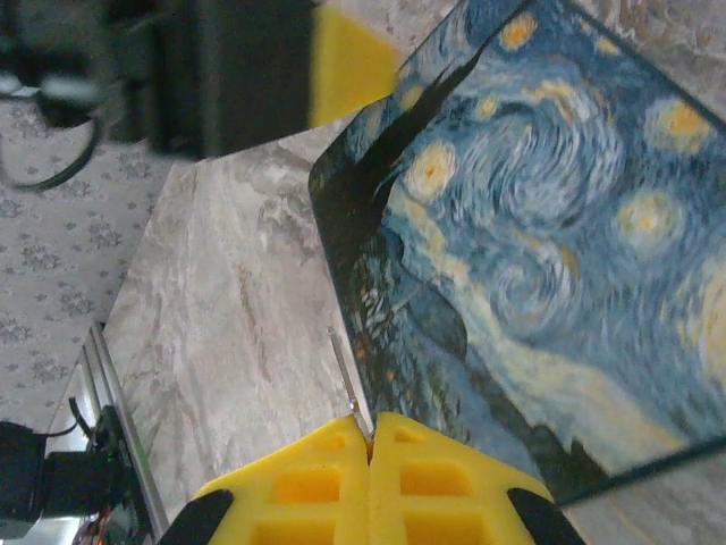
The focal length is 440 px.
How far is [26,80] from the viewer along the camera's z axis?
0.16 metres

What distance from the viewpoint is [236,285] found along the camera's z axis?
1.315ft

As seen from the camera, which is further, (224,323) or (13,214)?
(13,214)

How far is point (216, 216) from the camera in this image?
1.555ft

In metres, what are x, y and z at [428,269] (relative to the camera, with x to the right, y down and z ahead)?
(0.022, -0.001, 0.153)

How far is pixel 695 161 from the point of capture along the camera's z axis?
0.342 ft

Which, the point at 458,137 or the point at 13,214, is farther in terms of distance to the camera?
the point at 13,214

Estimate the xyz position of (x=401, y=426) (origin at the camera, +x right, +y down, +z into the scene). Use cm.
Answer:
(0.7, 2.9, 8.5)

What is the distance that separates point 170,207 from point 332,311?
388mm

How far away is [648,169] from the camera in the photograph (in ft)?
0.36

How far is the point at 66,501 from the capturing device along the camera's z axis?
41.5cm

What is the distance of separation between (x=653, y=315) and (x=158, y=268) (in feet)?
1.83

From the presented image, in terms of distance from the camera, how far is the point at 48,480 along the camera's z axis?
40.9 cm

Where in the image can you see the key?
(349, 380)

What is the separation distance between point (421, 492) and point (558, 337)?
63 millimetres

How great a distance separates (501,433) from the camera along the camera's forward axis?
120mm

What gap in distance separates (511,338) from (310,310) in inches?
8.14

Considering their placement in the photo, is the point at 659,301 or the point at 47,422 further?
the point at 47,422
